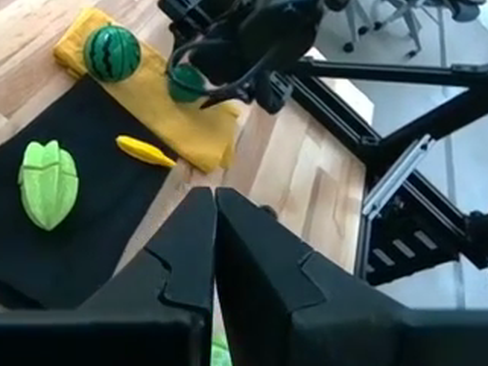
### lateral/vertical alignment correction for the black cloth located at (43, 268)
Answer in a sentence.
The sideways and vertical offset from the gripper's axis to the black cloth located at (43, 268) is 11.9 cm left and 18.8 cm down.

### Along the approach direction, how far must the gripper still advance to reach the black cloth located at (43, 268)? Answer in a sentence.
In the gripper's forward direction, the gap from the tips to the black cloth located at (43, 268) measures 23.8 cm.

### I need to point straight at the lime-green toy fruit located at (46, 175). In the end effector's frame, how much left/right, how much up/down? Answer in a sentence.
The in-plane displacement from the gripper axis to the lime-green toy fruit located at (46, 175) amounts to 12.1 cm left and 12.5 cm down.

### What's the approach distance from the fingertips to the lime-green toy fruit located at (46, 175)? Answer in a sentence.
Moving straight along its axis, the tool tip reaches the level of the lime-green toy fruit located at (46, 175) after 28.0 cm.

